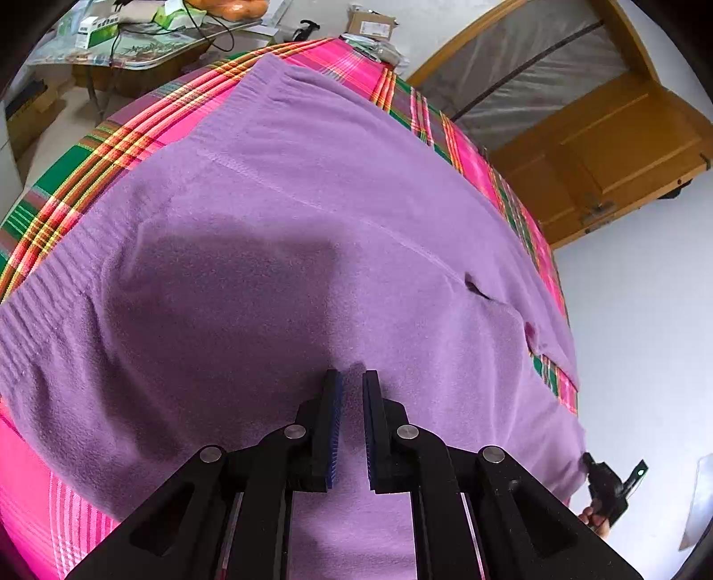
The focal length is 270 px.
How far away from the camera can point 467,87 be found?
47.15 inches

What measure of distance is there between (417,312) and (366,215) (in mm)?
65

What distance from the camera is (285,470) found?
5.8 cm

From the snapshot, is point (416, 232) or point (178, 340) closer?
point (178, 340)

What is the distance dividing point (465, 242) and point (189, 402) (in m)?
0.226

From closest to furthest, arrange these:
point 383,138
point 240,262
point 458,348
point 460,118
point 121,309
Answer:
point 121,309 → point 240,262 → point 458,348 → point 383,138 → point 460,118

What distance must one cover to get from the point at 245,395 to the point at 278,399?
0.013 metres

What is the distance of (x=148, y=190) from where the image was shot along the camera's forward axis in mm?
85

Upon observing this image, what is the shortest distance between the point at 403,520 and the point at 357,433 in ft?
0.198

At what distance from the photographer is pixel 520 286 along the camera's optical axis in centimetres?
25.3

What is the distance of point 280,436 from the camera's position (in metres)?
0.072

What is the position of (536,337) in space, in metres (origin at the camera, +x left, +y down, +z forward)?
(-0.208, 0.034, 0.266)

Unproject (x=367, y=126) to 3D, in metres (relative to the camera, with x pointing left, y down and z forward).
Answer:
(-0.011, -0.154, 0.198)

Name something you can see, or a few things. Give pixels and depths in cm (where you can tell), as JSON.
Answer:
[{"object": "green light", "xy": [641, 472]}, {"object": "plaid cloth", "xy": [112, 138]}, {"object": "purple sweater", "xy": [276, 250], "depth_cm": 11.6}]

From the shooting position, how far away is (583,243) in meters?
1.006

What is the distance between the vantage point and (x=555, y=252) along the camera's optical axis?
1.151m

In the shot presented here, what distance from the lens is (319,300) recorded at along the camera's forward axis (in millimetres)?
122

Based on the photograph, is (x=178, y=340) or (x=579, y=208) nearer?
(x=178, y=340)
